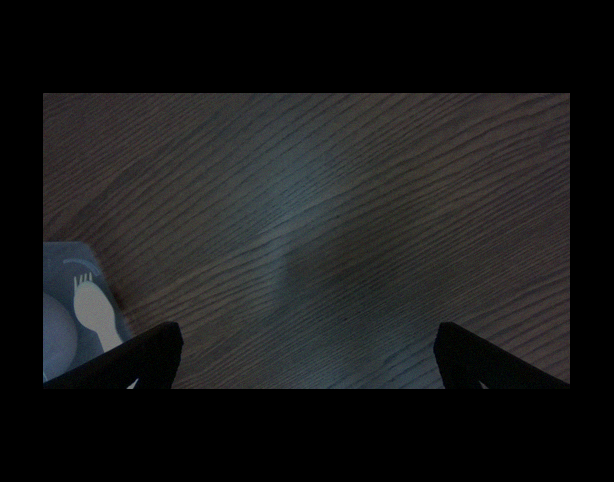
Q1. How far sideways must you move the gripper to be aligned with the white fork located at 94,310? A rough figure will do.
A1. 20 cm left or so.

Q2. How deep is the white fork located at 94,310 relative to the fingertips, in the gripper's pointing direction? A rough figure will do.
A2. I'd say 13 cm.

